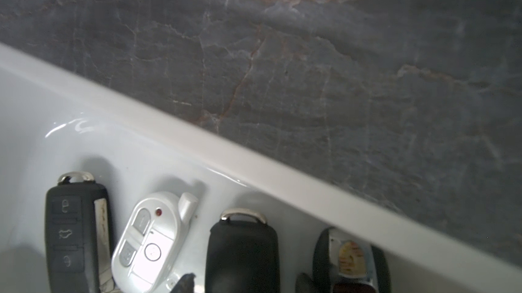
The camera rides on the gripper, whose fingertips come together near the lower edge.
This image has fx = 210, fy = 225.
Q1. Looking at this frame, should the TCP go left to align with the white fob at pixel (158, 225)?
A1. Yes.

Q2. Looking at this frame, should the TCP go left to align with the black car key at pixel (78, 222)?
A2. Yes.

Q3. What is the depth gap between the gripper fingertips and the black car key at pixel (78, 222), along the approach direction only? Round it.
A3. Roughly 0.02 m.

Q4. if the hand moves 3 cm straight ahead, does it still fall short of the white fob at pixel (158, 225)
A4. No.

